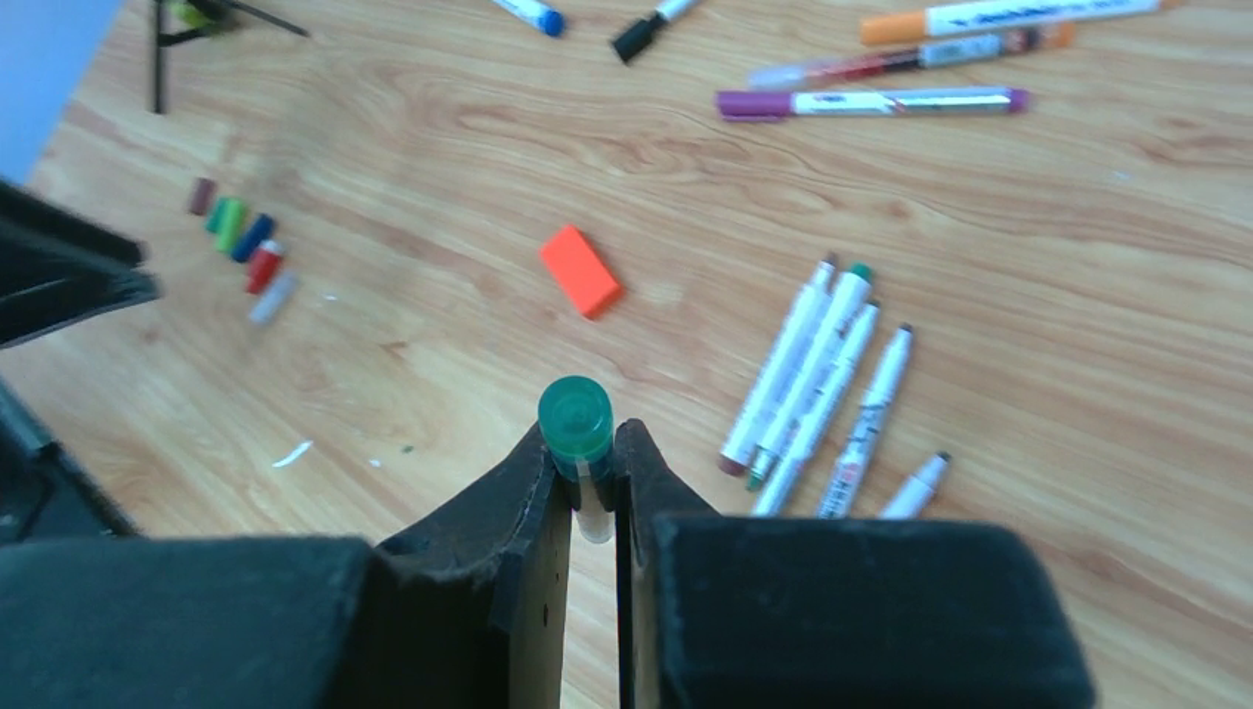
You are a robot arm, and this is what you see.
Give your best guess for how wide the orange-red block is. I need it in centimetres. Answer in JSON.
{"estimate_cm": 2.5}

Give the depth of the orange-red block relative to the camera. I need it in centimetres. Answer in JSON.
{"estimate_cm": 33.3}

